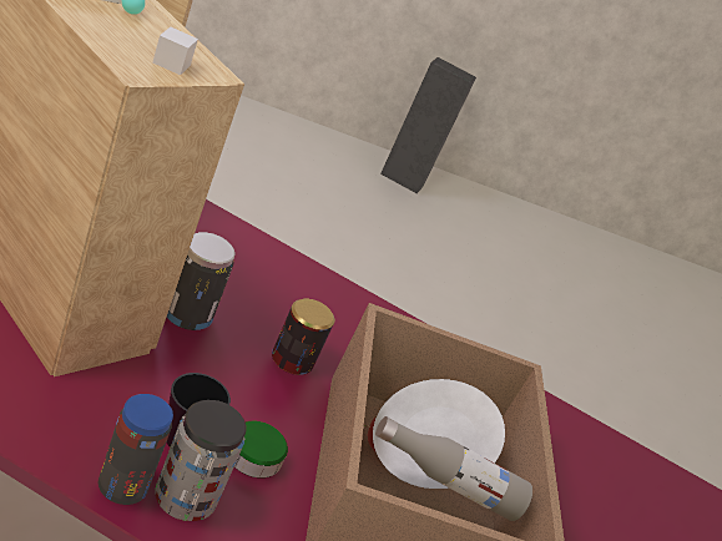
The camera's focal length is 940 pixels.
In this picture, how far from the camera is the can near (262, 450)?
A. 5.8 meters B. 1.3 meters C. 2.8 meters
B
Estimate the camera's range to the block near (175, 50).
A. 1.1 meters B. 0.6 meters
A
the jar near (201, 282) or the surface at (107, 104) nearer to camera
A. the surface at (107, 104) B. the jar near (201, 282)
A
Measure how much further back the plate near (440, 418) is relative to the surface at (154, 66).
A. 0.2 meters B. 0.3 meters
B
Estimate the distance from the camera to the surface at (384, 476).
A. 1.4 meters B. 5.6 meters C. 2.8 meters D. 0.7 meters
A
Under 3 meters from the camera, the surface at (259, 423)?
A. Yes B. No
A
